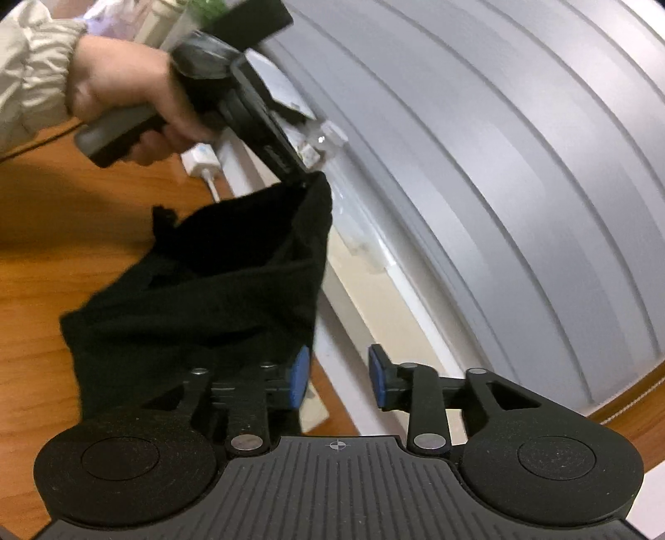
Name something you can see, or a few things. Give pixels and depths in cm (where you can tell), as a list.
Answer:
- wooden table (41, 332)
- black knit garment (207, 290)
- white power strip (201, 158): 39.3 cm

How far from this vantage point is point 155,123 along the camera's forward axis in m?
0.16

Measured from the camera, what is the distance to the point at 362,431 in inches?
14.52

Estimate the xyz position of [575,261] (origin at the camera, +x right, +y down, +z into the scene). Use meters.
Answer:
(0.285, -0.031, 0.291)

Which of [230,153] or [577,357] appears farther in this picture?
[230,153]

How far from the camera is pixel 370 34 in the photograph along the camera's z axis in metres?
0.38

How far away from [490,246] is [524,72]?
0.848 ft

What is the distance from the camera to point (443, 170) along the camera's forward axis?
0.36 meters

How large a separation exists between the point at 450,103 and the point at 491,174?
11.8cm

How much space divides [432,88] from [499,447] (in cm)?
44.9

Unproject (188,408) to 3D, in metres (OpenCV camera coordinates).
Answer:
(-0.038, 0.030, 0.065)

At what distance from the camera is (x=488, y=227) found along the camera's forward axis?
0.34 m

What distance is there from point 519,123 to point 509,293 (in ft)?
0.73

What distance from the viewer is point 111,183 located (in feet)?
0.91

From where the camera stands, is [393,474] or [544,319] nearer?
[393,474]

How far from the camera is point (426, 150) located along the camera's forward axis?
371mm

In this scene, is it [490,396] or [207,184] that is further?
[207,184]

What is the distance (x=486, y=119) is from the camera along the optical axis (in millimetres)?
326
